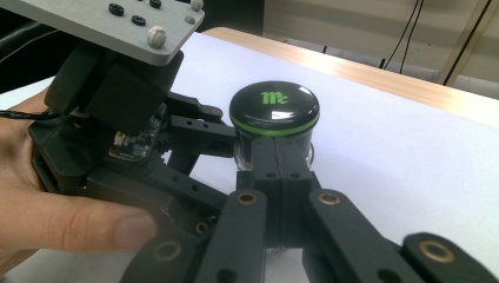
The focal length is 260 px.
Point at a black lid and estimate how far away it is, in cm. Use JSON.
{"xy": [274, 106], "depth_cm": 10.0}
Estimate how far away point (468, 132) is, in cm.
25.3
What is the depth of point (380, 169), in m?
0.223
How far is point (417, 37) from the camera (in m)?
1.207
